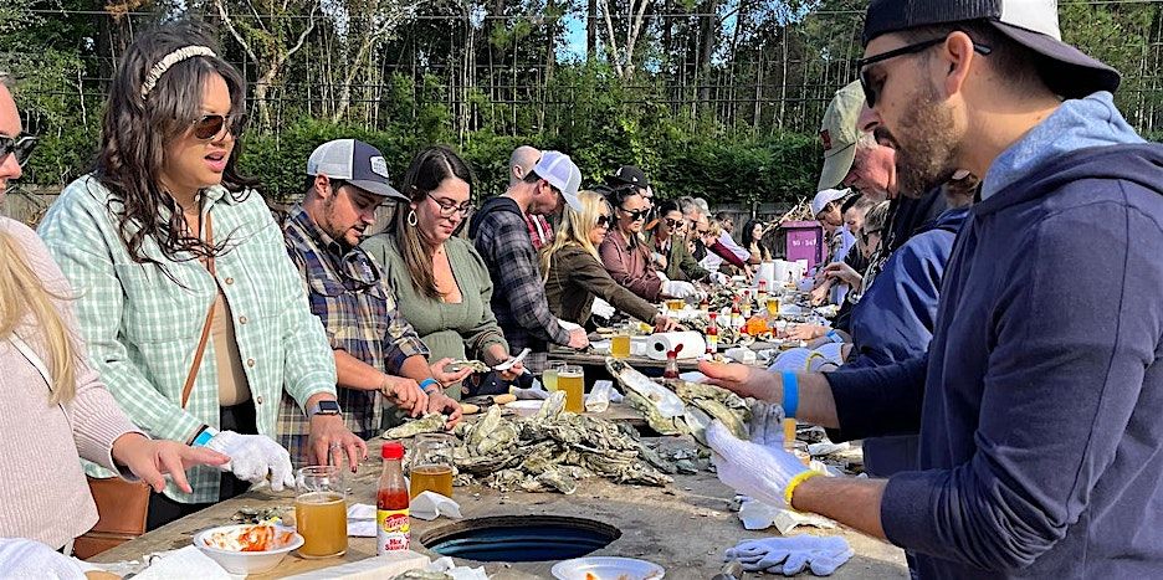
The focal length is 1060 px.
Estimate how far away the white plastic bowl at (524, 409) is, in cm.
419.1
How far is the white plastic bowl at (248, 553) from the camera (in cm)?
216.8
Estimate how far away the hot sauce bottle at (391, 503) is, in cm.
226.2
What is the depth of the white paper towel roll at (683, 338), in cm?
579.7
